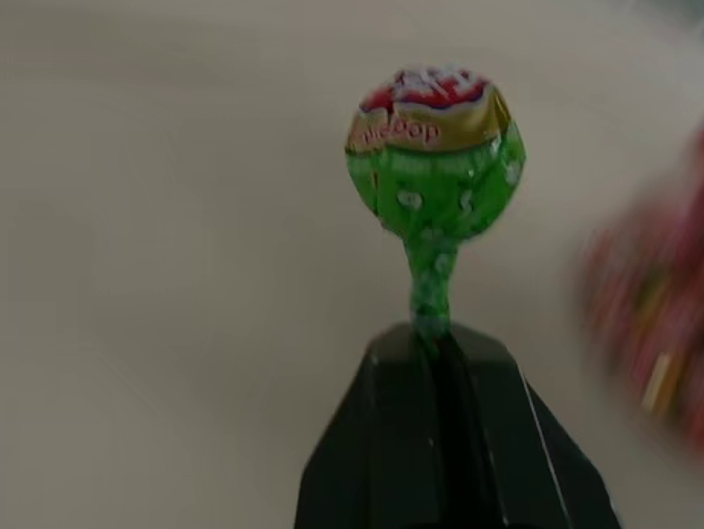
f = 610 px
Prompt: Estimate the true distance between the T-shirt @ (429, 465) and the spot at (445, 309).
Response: No T-shirt in view, so I can't say.

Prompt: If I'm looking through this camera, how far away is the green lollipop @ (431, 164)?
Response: 95 millimeters.

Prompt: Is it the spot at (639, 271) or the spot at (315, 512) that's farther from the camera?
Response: I think the spot at (639, 271).

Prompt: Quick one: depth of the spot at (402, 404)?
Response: That's 68 millimeters.

